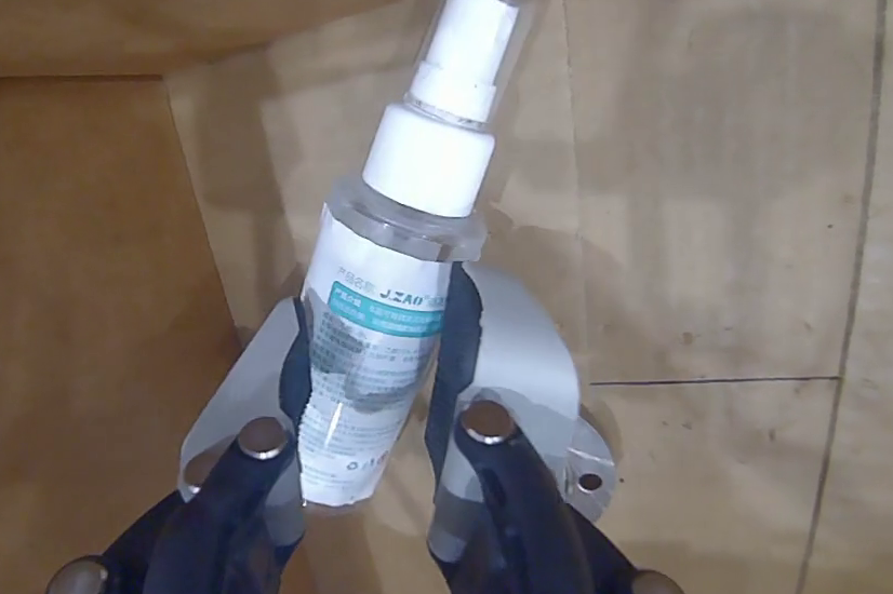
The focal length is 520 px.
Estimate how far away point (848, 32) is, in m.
0.10
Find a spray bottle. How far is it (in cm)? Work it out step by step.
Pixel: (397, 225)
Opposite edges: (326, 205), (456, 262)
Span in the image = √((456 − 326)² + (262 − 205)²) = 142 px
Physical span ≈ 3.2 cm
Depth = focal length × physical span / span in the image = 520 × 3.2 / 142 = 11.7 cm
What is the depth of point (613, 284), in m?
0.14
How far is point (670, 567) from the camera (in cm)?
15.8
